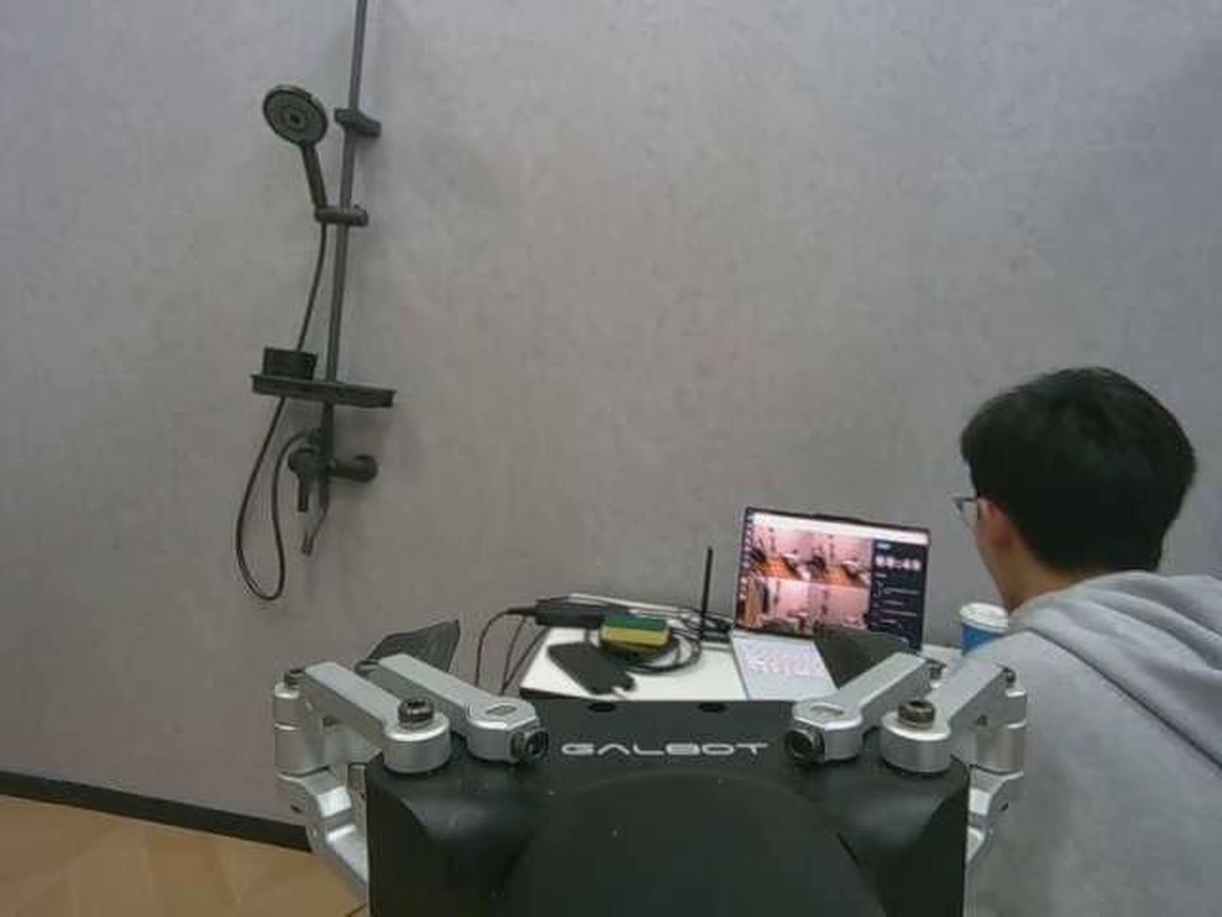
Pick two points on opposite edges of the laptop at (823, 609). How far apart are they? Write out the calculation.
Real size ≈ 34.8 cm
Opposite edges: (737, 601), (923, 620)
Size in the image = √((923 - 737)² + (620 - 601)²) = 187 px
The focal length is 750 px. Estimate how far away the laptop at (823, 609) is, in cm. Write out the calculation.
Distance from the camera = focal length × real size / size in the image = 750 × 34.8 / 187 = 139.6 cm
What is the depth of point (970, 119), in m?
1.457
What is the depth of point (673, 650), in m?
1.311
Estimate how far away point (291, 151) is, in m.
1.620
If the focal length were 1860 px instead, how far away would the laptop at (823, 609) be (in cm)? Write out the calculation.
Distance from the camera = focal length × real size / size in the image = 1860 × 34.8 / 187 = 346.1 cm
